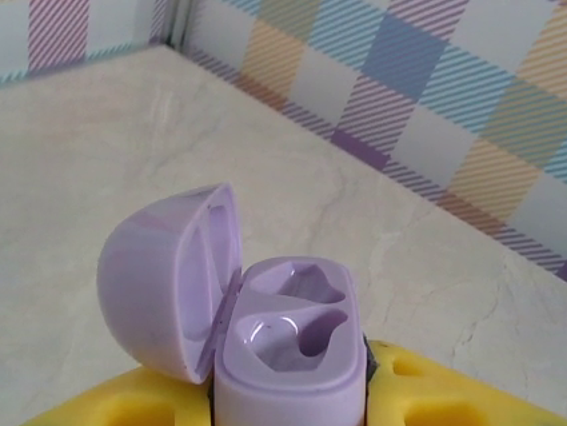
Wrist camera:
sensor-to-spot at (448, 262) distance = 56 cm
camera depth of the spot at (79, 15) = 64 cm
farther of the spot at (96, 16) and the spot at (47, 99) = The spot at (96, 16)
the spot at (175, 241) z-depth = 7 cm
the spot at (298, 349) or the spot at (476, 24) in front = The spot at (298, 349)
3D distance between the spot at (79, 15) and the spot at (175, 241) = 66 cm
